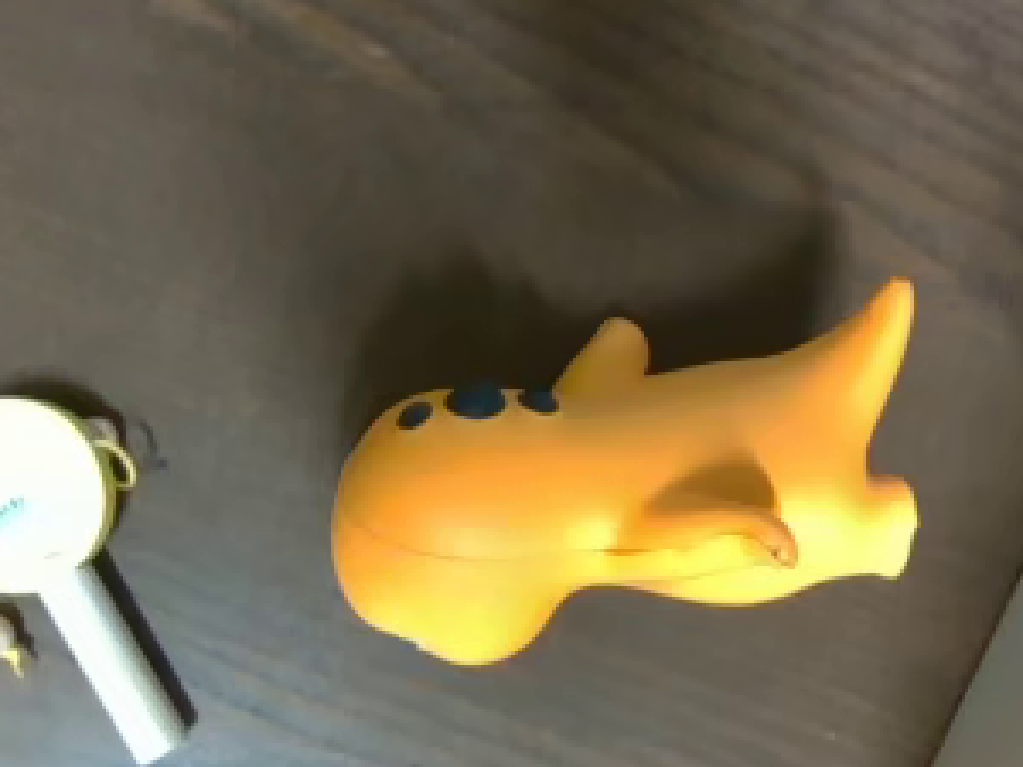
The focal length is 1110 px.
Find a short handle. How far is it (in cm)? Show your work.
Position in the image: (124, 680)
Edge pixels: (65, 579), (164, 750)
Apparent span = √((164 − 65)² + (750 − 579)²) = 198 px
Physical span ≈ 5.1 cm
Depth = focal length × physical span ÷ apparent span = 1110 × 5.1 ÷ 198 = 28.6 cm
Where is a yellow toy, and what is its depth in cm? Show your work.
Position in the image: (676, 485)
Edge pixels: (335, 537), (875, 420)
Apparent span = √((875 − 335)² + (537 − 420)²) = 553 px
Physical span ≈ 13.0 cm
Depth = focal length × physical span ÷ apparent span = 1110 × 13.0 ÷ 553 = 26.1 cm
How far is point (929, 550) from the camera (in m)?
0.323
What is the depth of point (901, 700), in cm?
31.9
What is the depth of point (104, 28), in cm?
30.5
